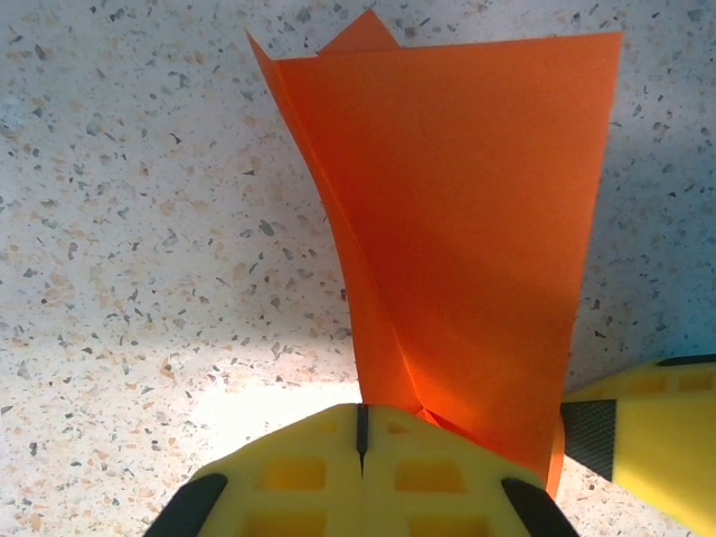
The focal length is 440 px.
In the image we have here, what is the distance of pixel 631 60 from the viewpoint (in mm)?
125

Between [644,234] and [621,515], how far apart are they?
99 mm

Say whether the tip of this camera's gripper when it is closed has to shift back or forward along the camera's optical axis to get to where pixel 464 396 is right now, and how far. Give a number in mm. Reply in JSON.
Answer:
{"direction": "forward", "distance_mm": 28}

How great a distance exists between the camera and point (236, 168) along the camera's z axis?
0.121 meters

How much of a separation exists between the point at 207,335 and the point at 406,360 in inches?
2.33

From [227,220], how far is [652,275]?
132mm

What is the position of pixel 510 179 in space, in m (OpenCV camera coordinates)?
(0.035, -0.020, 0.100)

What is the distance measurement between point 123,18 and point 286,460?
11.7cm

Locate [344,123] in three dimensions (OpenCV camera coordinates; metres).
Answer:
(-0.004, -0.037, 0.112)

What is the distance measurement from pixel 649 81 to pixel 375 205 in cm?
9.1

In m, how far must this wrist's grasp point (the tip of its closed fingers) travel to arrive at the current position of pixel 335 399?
0.044

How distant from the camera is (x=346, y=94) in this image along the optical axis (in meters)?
0.109

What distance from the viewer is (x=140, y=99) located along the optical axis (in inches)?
4.59

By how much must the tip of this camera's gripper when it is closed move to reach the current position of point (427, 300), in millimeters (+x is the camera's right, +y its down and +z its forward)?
(18, -26, 24)

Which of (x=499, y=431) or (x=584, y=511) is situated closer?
(x=499, y=431)

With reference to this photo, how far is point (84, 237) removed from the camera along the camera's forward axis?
0.398 ft

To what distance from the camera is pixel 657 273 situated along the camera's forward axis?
5.40 inches

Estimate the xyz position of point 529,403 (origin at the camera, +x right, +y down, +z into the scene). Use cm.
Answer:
(4.5, 3.6, 11.4)

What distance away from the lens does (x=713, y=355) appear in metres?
0.126

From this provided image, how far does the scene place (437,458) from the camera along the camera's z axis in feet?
0.228

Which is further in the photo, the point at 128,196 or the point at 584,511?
the point at 584,511

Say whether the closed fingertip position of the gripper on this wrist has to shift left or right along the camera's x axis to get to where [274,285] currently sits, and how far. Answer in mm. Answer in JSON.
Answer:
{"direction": "left", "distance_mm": 26}

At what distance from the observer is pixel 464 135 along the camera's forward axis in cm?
10.1

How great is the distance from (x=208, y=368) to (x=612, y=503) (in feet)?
0.475
